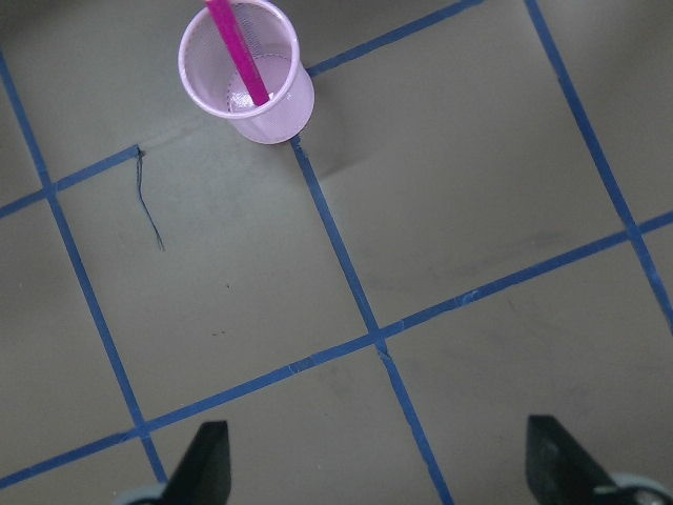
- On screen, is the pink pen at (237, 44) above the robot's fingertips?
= yes
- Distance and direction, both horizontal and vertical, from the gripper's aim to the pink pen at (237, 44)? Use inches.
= left 3.4, up 7.3
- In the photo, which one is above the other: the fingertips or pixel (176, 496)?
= the fingertips
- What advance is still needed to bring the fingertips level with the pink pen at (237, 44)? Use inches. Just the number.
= 8.4
